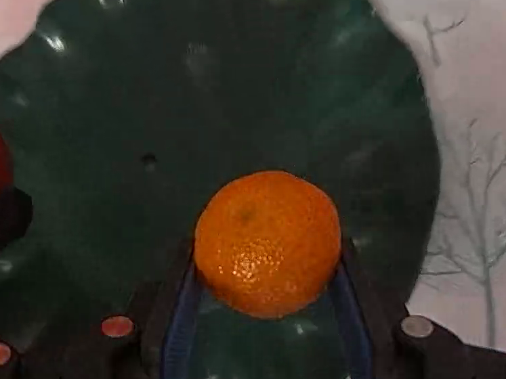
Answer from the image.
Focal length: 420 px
Quick one: is the small orange under 2.1 cm wide?
[A] Yes [B] No
Answer:
[B] No
The small orange at pixel (269,237) from the dark green scalloped plate at pixel (204,63), distance?
[A] 23.9 cm [B] 11.7 cm
Answer:
[B] 11.7 cm
